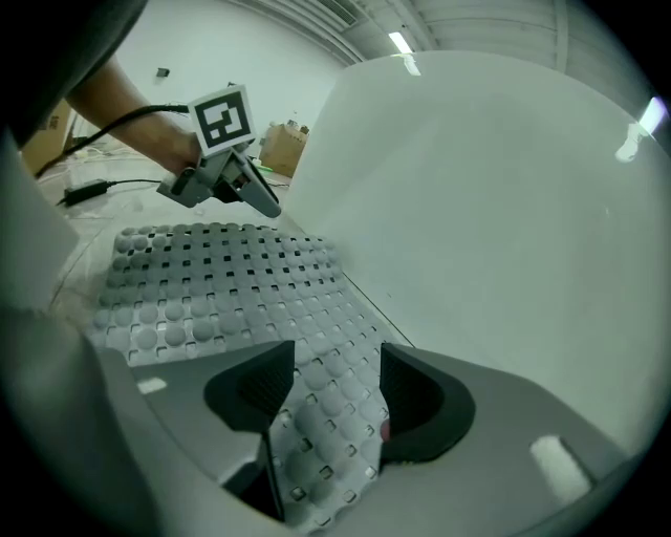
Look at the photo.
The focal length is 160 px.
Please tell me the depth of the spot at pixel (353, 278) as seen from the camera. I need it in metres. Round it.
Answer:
0.34
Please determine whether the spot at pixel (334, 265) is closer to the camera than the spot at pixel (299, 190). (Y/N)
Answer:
Y
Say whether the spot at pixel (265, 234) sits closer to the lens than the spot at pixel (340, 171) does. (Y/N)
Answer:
Y
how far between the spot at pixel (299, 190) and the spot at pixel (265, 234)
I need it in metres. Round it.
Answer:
0.33
